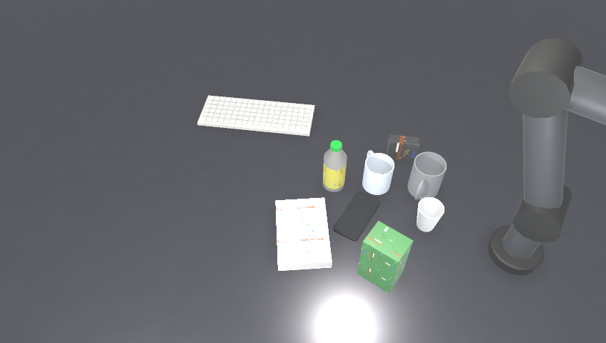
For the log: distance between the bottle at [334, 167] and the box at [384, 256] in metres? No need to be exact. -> 0.3
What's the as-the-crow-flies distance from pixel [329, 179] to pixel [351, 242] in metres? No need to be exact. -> 0.2
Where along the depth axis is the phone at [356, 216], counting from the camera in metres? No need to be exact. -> 1.3
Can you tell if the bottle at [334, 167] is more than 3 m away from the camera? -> No.
